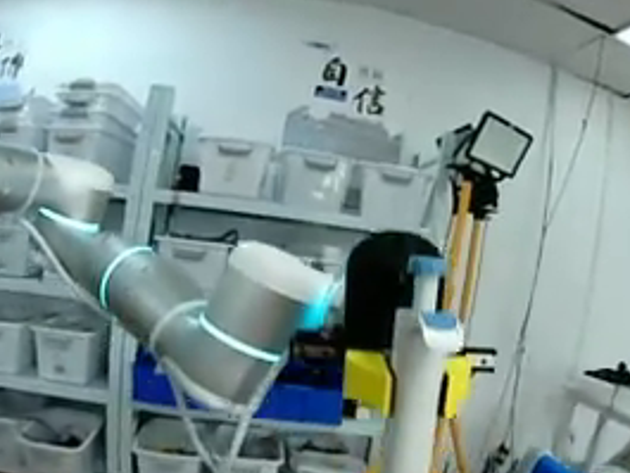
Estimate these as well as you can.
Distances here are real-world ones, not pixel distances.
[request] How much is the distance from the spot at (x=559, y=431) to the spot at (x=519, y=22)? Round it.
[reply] 8 ft
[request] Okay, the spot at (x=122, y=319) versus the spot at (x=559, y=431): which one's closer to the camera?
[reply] The spot at (x=122, y=319)
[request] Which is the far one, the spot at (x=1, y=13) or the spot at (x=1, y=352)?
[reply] The spot at (x=1, y=13)
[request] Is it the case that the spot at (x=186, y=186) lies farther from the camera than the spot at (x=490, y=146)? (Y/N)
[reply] Y
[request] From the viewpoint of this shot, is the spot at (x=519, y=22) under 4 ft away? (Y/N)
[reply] N
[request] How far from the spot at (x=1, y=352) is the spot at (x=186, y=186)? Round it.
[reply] 4 ft
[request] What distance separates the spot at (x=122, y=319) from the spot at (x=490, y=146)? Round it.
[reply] 5 ft
